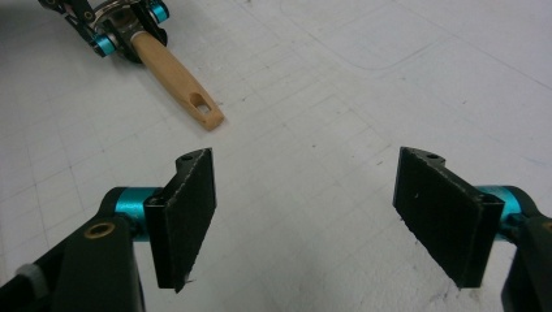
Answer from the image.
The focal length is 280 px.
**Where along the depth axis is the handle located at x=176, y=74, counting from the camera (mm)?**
roughly 216 millimeters

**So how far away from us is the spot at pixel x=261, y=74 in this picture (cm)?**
roughly 23.6 centimeters

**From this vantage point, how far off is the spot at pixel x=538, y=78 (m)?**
roughly 0.216 meters

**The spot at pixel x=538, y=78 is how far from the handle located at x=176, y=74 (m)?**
roughly 0.278 meters

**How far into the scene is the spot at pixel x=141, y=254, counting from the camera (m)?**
roughly 0.162 meters

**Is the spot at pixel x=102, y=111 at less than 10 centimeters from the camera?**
no

